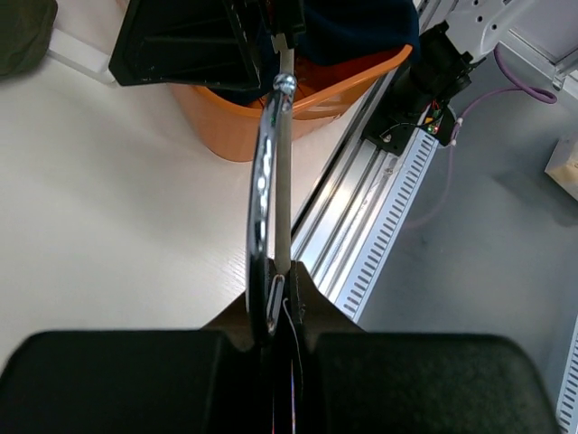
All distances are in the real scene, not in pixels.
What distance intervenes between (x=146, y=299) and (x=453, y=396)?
0.431 m

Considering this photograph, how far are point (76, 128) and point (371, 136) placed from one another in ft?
1.321

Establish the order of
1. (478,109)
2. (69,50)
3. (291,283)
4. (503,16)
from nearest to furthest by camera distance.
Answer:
(291,283) → (503,16) → (69,50) → (478,109)

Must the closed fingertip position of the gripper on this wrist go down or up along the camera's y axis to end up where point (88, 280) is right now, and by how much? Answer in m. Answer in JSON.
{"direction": "down", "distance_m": 0.050}

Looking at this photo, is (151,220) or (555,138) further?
(555,138)

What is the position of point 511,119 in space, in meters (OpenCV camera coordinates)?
(0.398, -0.180, 0.626)

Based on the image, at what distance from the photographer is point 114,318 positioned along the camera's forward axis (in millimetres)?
399

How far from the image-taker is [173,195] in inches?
17.63

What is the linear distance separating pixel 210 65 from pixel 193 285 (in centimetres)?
31.3

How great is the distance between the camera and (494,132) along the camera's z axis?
609mm

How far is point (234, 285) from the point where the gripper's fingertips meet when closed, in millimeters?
307

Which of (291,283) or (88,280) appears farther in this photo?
(88,280)

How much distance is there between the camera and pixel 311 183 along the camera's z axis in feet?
1.642

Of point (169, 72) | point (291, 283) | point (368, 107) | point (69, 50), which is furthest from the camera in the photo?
point (368, 107)

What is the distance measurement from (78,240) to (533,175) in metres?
0.708

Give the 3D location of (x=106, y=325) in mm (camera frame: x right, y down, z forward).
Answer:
(-209, 119, 396)

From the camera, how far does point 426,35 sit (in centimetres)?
44.5

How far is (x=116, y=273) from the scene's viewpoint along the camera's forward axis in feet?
1.347

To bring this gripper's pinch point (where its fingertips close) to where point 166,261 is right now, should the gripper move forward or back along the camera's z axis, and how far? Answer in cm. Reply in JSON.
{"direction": "forward", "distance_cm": 27.8}

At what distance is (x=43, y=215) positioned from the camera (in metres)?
0.405

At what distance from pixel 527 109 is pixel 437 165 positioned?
0.809 ft

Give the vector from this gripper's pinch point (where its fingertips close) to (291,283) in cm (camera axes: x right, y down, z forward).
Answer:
(0.2, 0.0, -4.0)

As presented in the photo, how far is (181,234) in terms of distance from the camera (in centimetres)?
44.0

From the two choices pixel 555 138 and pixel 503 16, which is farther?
pixel 555 138

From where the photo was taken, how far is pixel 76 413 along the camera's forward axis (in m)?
0.030

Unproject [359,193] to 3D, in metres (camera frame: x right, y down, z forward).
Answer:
(0.101, -0.038, 0.515)

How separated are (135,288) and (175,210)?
0.106m
